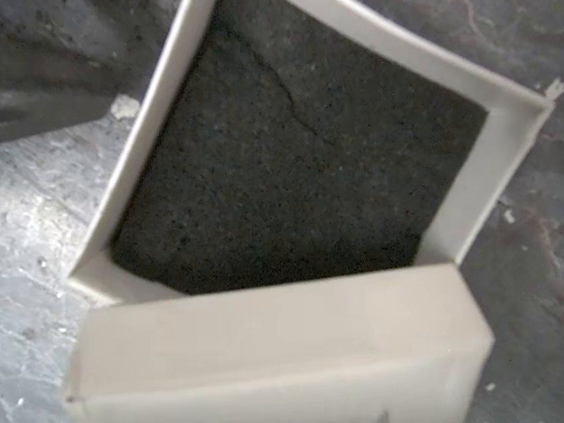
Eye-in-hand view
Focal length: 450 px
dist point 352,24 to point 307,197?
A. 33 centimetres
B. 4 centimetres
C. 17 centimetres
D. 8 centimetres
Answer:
B.
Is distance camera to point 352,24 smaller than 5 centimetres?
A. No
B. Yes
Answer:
A.
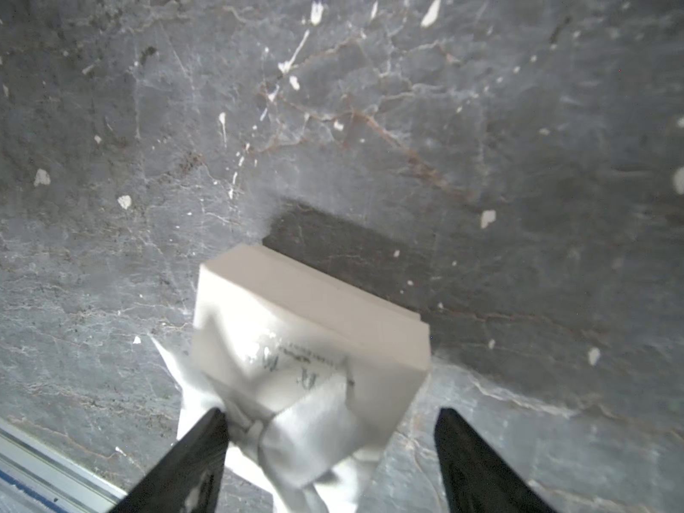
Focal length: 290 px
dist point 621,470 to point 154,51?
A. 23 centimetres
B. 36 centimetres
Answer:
A.
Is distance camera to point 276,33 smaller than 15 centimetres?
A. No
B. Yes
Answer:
B.
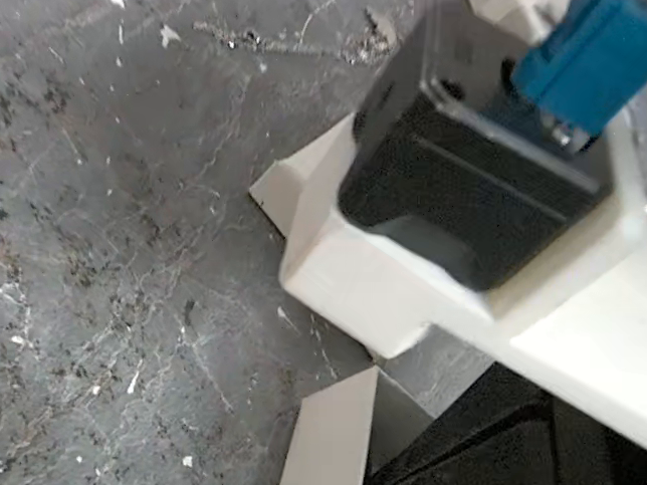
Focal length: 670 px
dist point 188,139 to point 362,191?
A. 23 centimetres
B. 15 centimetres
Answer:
B.
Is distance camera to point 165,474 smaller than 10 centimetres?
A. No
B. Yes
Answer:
A.
